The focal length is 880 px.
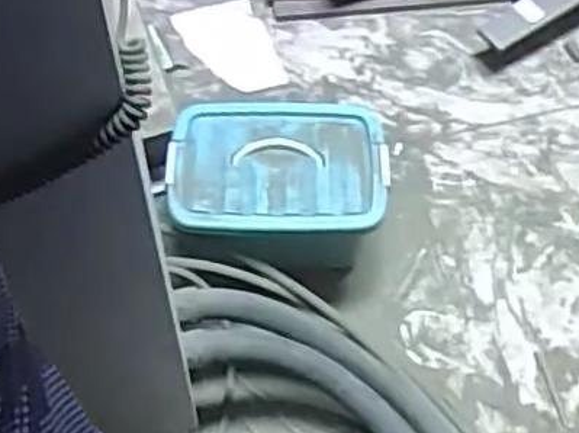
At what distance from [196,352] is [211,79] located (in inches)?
36.20

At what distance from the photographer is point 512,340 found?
1799mm

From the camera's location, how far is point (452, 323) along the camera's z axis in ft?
5.96

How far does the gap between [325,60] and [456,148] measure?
422 millimetres

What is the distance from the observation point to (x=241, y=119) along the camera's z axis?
179.5 cm

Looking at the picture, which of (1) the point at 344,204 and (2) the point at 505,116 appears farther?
(2) the point at 505,116

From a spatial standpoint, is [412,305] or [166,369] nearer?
[166,369]

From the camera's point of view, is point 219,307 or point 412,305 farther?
point 412,305

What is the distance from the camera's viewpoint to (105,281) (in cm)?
113.4

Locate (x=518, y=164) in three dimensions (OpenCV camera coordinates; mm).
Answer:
(528, -119, 2033)

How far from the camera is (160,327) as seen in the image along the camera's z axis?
3.886ft

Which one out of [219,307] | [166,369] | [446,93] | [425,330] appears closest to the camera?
[166,369]

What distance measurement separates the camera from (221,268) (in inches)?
67.15

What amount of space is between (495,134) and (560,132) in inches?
6.38

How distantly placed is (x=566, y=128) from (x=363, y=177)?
0.67m

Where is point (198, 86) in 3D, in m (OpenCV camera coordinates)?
(-0.231, -0.329, 2.215)

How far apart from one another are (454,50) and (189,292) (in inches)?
42.69

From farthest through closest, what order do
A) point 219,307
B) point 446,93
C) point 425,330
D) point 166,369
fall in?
point 446,93
point 425,330
point 219,307
point 166,369

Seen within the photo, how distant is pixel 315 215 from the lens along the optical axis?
167.4cm

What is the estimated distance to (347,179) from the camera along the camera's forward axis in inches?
67.91

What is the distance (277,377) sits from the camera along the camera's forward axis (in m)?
1.70

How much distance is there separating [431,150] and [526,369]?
0.57m

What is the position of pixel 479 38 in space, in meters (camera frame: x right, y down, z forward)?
(0.491, -0.460, 2.268)
